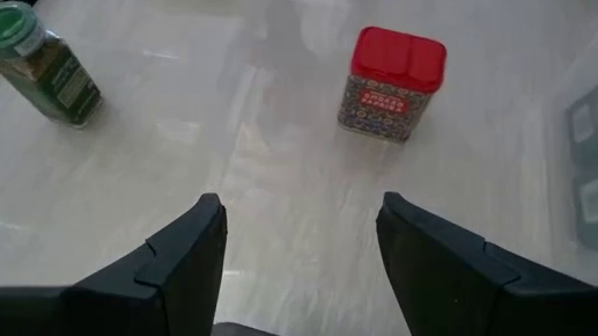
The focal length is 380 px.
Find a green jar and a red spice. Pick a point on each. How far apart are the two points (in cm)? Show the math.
Green jar: at (37, 64), depth: about 28.9 cm
Red spice: at (392, 81), depth: about 27.0 cm
Offset in the image plane: about 27.0 cm
Depth offset = 28.9 - 27.0 = 1.9 cm
Straight-line distance = sqrt(offset in the image plane^2 + depth offset^2) = sqrt(27.0^2 + 1.9^2) = 27.1 cm
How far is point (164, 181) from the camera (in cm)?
31.8
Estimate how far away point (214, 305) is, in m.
0.092
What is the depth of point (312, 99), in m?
0.351
